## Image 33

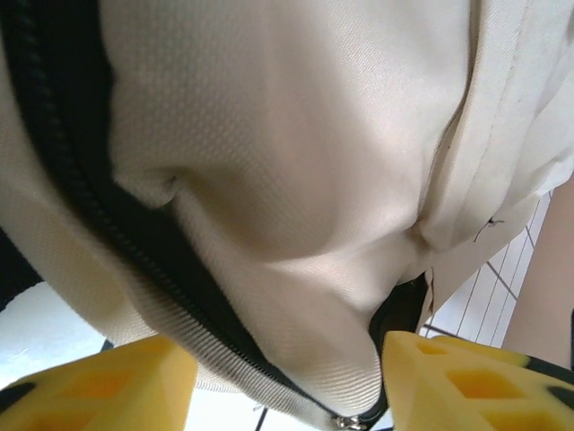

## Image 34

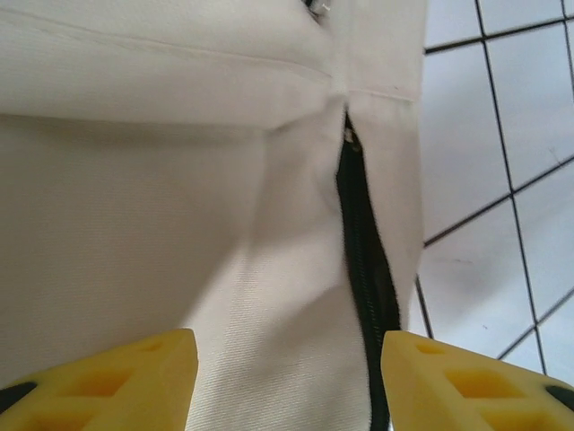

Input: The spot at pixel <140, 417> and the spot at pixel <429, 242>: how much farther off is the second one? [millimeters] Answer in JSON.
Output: {"estimate_mm": 137}
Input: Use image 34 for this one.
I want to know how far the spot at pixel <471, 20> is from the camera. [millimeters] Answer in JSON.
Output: {"estimate_mm": 209}
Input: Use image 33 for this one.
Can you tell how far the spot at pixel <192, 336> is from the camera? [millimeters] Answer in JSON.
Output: {"estimate_mm": 90}
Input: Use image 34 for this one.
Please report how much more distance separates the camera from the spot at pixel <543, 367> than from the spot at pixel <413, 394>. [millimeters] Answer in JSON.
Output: {"estimate_mm": 187}
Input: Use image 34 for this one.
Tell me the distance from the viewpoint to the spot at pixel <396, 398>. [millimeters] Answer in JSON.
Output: {"estimate_mm": 83}
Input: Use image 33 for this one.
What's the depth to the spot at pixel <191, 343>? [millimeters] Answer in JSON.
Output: {"estimate_mm": 90}
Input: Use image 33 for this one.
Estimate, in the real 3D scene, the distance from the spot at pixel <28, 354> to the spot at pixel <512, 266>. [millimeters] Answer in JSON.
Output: {"estimate_mm": 621}
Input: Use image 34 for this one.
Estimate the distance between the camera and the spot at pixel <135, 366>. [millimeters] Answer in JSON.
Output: {"estimate_mm": 71}
